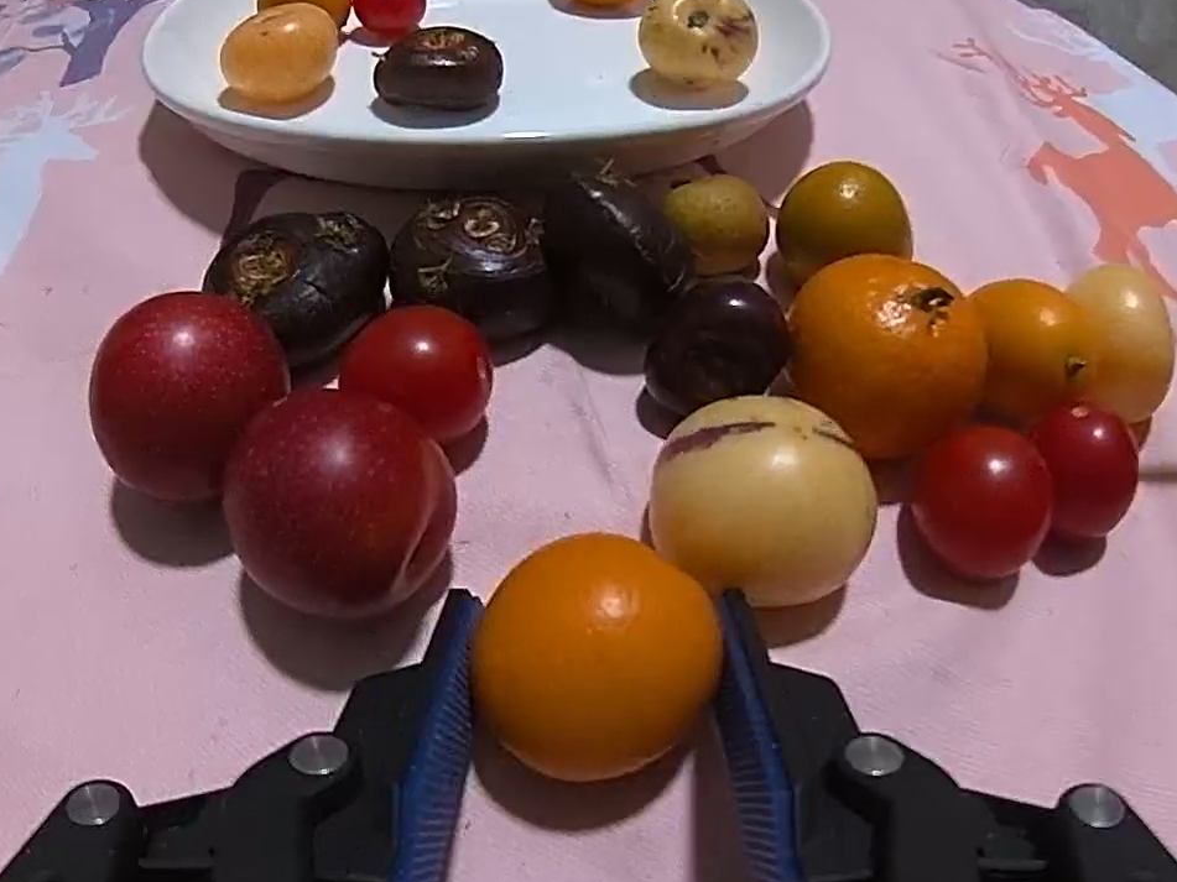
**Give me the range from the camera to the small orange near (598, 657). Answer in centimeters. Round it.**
Roughly 9 cm.

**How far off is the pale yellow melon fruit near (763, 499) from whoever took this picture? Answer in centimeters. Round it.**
Roughly 12 cm.

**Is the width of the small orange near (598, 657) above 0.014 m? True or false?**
True.

